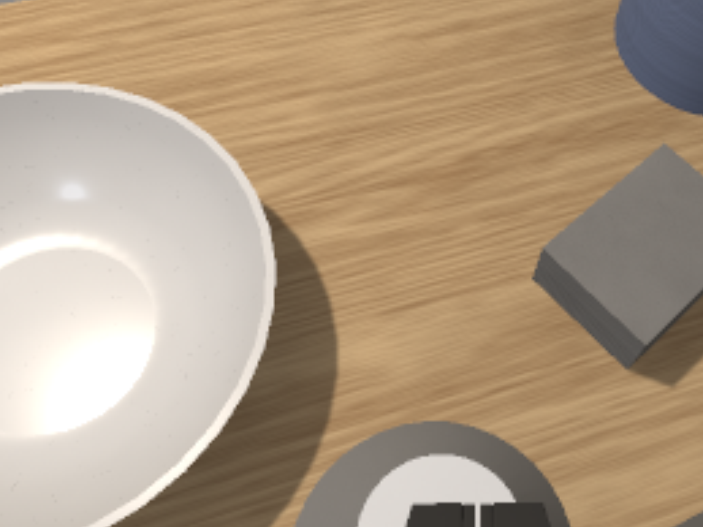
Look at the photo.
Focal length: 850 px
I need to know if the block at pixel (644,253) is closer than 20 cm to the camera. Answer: No
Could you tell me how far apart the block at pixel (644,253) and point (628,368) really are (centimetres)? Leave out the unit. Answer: 4.1
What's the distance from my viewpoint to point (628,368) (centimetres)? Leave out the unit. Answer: 29.2
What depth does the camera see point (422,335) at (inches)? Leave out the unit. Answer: 12.0
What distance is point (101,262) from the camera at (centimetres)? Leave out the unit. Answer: 32.0
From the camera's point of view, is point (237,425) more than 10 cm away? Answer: Yes
